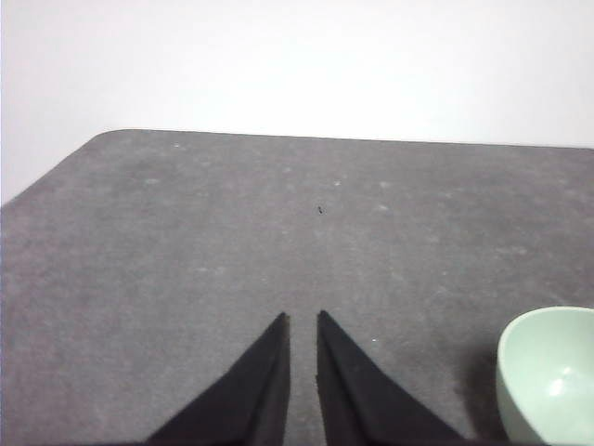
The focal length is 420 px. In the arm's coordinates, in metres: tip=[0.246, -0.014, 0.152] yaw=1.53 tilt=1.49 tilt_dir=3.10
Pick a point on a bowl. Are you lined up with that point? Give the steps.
Bowl: pixel (552, 373)
Where the gripper would land if lowered vertically: below the picture
Offset right in the picture ≈ 0.162 m
Offset up in the picture ≈ 0.104 m
Picture right, in the arm's axes = (cos(yaw), sin(yaw)) = (cos(1.53), sin(1.53)) = (0.041, 0.999)
Picture up, in the arm's axes = (-sin(yaw), cos(yaw)) = (-0.999, 0.041)
Move = offset right × picture right + offset up × picture up = 0.162 × (0.041, 0.999) + 0.104 × (-0.999, 0.041) = (-0.097, 0.166) m
New position = tip + move = (0.246, -0.014) + (-0.097, 0.166) = (0.149, 0.152) m
Length of the move = √((-0.097)² + 0.166²) = 0.192 m
Lined up (within 0.02 m)? 0.192 ≥ 0.02, so no
